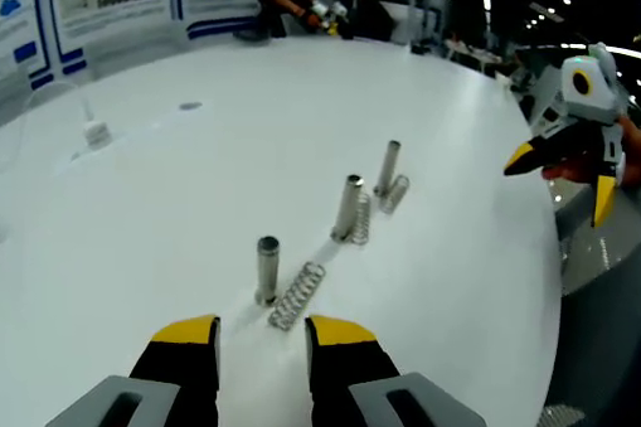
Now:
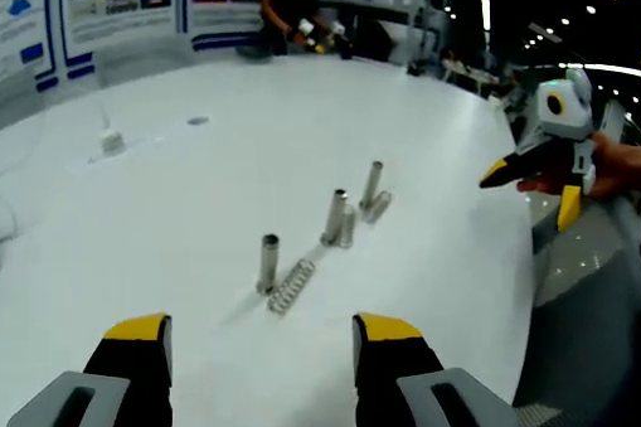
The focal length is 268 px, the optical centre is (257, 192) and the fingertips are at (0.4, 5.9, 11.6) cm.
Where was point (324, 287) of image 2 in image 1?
[336, 293]
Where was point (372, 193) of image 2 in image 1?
[388, 178]
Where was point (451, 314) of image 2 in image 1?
[478, 310]
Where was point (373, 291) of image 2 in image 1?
[390, 293]
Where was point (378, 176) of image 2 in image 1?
[395, 159]
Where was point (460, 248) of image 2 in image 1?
[484, 241]
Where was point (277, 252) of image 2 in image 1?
[277, 258]
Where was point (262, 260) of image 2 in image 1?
[260, 267]
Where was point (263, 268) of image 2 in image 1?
[262, 277]
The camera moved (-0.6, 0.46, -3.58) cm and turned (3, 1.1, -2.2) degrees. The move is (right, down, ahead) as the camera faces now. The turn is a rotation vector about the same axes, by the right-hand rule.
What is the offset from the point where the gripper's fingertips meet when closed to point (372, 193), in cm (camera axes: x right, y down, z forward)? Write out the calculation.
In image 1: (388, 178)
Lens distortion: small
Corrected for the turn = (388, 178) rotated by (-3, -1.1, 2.2) degrees = (382, 197)
Disparity in x = 382 - 372 = 10 px
Pixels from centre = 382 - 257 = 125 px
Depth = (focal length * move right - pixels from centre * move ahead) / disparity = (268 * (-0.6) - 125 * (-3.58)) / 10 = (-160.8 - (-447.5)) / 10 = 286.7 / 10 = 28.7 cm
Right of the camera: about 13.1 cm
Down from the camera: about 0.1 cm
Offset = (right, down, depth) - fingertips = (13.1, 0.1, 28.7) - (0.4, 5.9, 11.6) = (12.7, -5.8, 17.1) cm
Is that point where the fingertips would close? no
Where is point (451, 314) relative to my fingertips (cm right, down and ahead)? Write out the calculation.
In image 1: (478, 310)
Lens distortion: too large to triangulate
Depth: about 17.1 cm
Right of the camera: about 17.0 cm
Down from the camera: about 10.7 cm
Offset = (right, down, depth) - fingertips = (17.0, 10.7, 17.1) - (0.4, 5.9, 11.6) = (16.6, 4.8, 5.5) cm
Is that point where the fingertips would close? no
